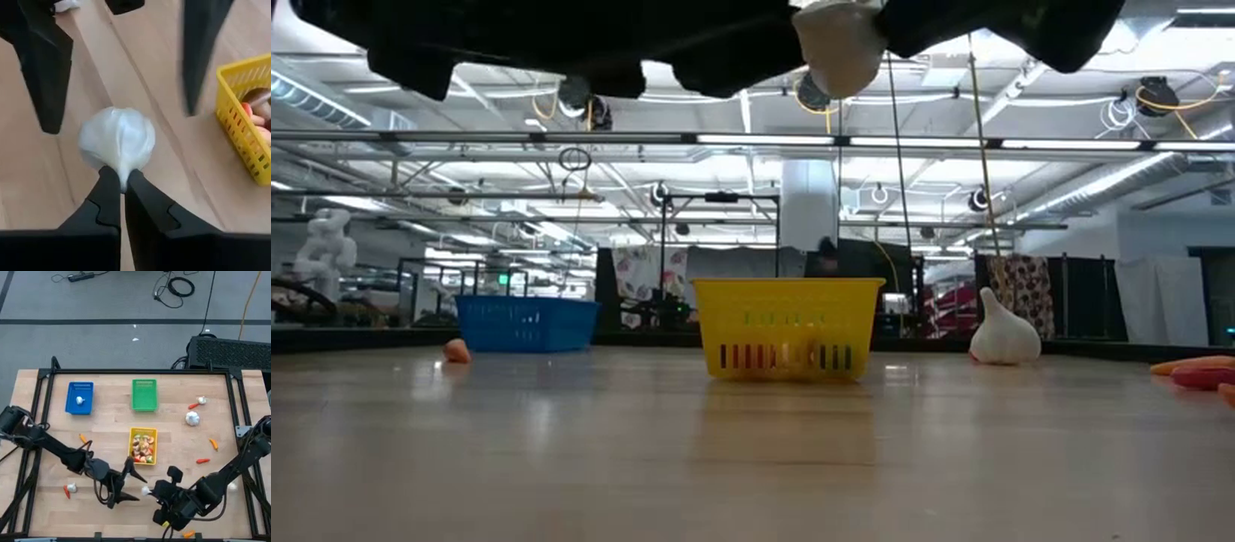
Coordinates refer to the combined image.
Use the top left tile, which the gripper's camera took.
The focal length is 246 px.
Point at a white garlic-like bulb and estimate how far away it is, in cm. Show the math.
Position in the image: (117, 139)
Opposite edges: (89, 119), (146, 163)
Apparent size = √((146 - 89)² + (163 - 119)²) = 72 px
Physical size ≈ 3.4 cm
Depth = focal length · physical size / apparent size = 246 · 3.4 / 72 = 11.6 cm
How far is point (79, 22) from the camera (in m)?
0.342
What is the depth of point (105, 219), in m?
0.063
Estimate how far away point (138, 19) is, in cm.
33.4
